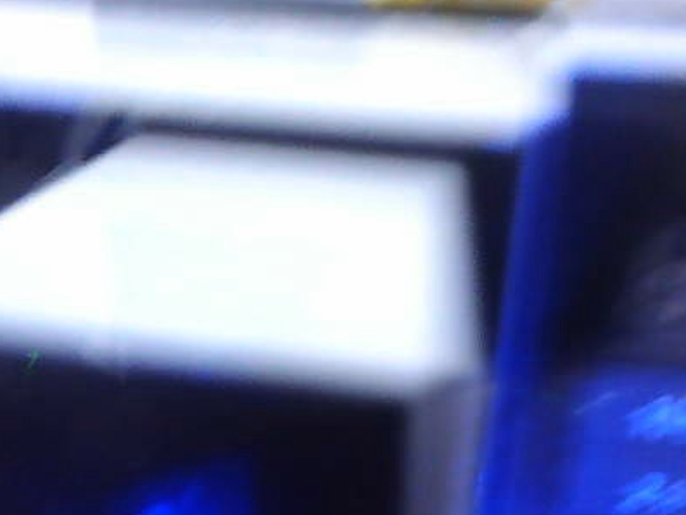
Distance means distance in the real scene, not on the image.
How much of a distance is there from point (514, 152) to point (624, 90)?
1.5cm

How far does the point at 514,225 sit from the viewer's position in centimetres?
10.6

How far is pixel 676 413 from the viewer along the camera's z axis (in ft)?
0.384

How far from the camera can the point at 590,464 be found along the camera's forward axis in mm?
123

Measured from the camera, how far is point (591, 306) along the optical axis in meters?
0.111

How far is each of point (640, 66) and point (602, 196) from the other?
17 mm

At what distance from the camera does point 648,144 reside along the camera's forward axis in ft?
0.325

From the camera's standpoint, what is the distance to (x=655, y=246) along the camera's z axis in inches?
4.15

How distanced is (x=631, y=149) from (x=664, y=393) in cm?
3.8

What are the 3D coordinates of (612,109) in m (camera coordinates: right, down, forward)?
(0.033, -0.018, 0.098)

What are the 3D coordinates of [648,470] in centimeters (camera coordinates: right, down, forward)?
(4.6, 3.2, 12.2)

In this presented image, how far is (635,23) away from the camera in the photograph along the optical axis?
101 millimetres

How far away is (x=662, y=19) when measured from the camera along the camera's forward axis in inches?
4.01

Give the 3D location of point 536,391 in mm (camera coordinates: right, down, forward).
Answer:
(28, 20, 118)

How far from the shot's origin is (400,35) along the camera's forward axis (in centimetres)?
10.7

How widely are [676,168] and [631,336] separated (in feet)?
0.082

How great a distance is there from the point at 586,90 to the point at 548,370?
0.136 ft

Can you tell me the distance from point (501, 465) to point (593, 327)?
0.028m
